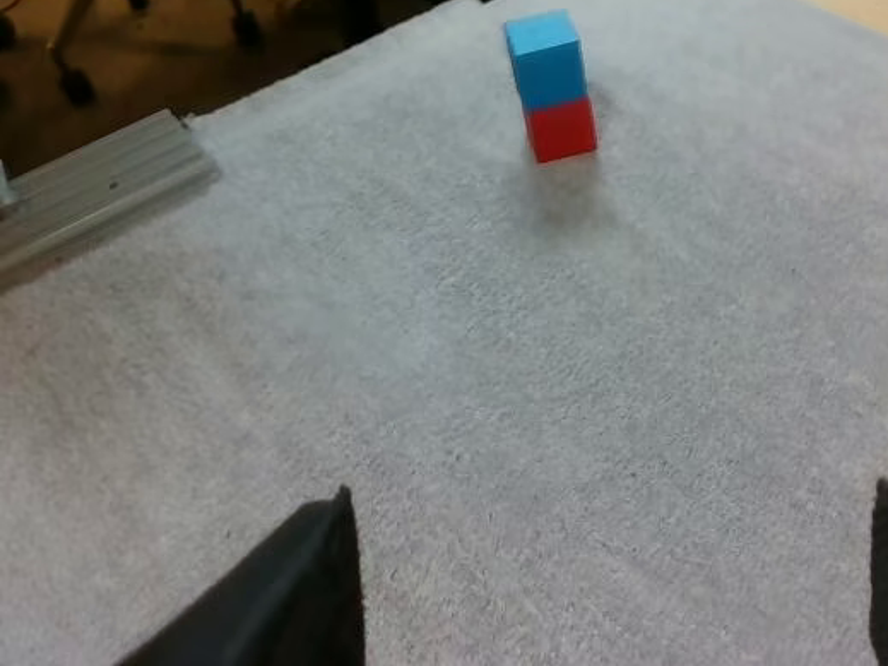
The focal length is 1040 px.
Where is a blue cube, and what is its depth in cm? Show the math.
Location: (546, 53)
Edge pixels: (536, 14), (557, 104)
Apparent size = sqrt((557 - 536)^2 + (104 - 14)^2) = 92 px
Real size ≈ 5.4 cm
Distance from the camera = focal length * real size / apparent size = 1040 * 5.4 / 92 = 61.0 cm
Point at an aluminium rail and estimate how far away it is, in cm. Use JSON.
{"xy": [103, 187], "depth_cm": 66.7}
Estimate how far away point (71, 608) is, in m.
0.459
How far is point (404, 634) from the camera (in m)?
0.436
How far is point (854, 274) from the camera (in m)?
0.553
